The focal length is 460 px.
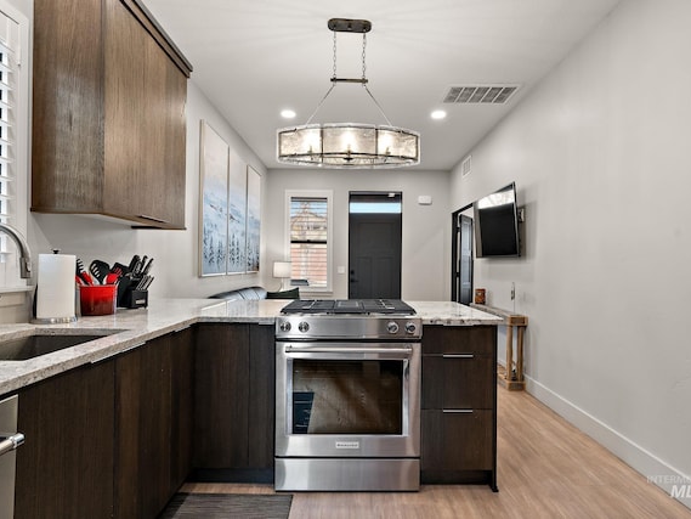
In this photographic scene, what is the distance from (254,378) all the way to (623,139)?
255 cm

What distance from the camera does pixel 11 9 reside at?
1.85 metres

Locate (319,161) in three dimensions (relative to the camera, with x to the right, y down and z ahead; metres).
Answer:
(-0.18, -0.69, 3.24)

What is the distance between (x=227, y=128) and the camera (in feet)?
17.0

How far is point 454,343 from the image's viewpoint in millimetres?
2351

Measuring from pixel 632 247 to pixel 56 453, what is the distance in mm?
2892

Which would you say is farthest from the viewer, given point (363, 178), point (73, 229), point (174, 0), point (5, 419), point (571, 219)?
point (363, 178)

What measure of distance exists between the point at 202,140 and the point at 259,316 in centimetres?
245

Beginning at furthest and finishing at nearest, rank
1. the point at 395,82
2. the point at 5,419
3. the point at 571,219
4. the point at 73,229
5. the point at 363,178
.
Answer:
the point at 363,178 → the point at 395,82 → the point at 571,219 → the point at 73,229 → the point at 5,419

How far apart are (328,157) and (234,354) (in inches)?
60.9

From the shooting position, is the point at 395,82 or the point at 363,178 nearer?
the point at 395,82

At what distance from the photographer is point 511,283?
4634 mm

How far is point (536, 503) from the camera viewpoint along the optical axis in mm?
2229

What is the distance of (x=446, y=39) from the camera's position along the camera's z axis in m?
3.26

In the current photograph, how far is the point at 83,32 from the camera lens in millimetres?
1952

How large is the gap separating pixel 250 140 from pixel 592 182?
4125 mm

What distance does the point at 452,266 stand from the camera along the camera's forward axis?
24.3 ft

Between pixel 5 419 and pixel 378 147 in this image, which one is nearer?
pixel 5 419

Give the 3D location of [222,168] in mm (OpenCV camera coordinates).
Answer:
(-1288, -956, 4846)

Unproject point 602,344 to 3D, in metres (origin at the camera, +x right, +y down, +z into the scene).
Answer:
(1.66, 0.55, 2.97)

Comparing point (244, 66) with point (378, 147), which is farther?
point (244, 66)

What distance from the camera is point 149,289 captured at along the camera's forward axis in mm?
3328

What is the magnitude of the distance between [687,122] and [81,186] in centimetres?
281
